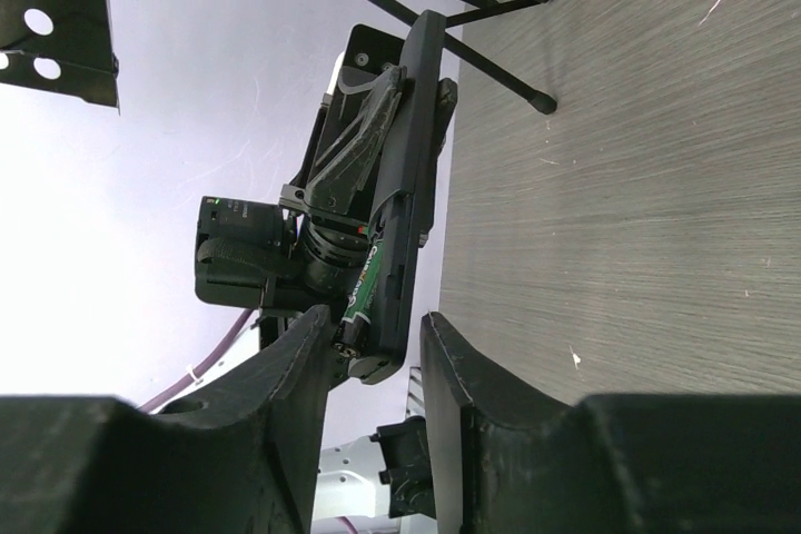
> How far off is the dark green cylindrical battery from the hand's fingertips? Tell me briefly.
approx 9 mm
